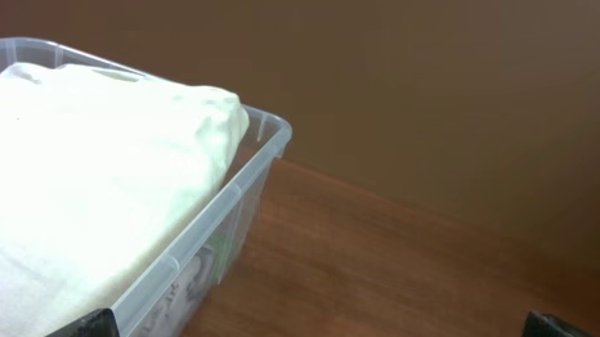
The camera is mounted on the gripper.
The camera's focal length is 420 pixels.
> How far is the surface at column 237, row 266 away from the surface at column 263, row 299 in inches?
approx. 1.8 inches
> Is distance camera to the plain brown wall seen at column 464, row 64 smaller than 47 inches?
yes
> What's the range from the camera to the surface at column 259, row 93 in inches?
approx. 24.5 inches
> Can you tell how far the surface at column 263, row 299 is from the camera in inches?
approx. 14.5 inches
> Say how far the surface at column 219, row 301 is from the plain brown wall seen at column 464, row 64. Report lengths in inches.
approx. 16.1 inches
